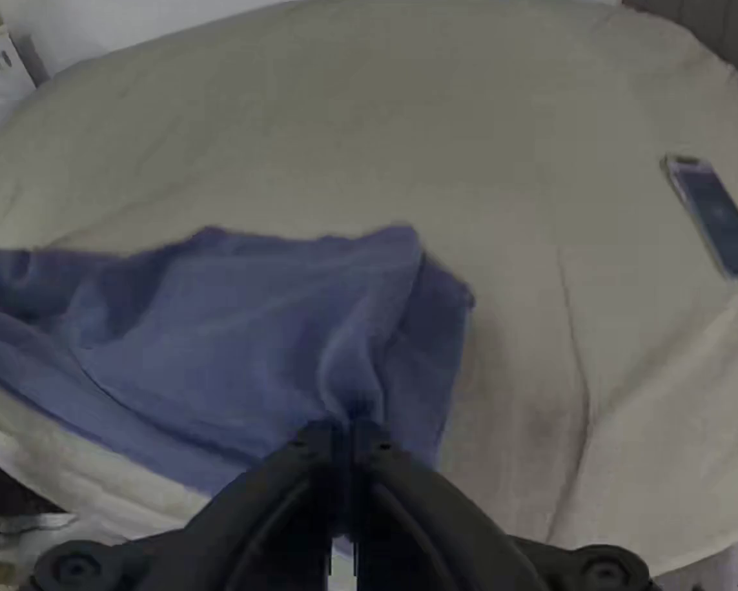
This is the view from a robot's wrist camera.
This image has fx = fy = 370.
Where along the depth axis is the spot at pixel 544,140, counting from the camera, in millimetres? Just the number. 299
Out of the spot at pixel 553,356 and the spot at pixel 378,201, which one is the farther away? spot at pixel 378,201
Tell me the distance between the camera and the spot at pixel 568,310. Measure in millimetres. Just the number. 213
